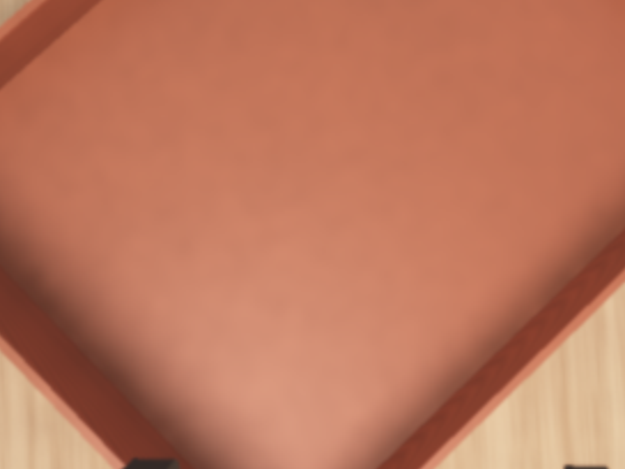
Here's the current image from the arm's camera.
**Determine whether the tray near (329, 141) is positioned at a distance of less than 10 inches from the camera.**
no

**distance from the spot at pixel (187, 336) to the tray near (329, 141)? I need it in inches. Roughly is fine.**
4 inches

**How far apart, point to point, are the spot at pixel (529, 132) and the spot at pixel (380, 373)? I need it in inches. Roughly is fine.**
roughly 5 inches

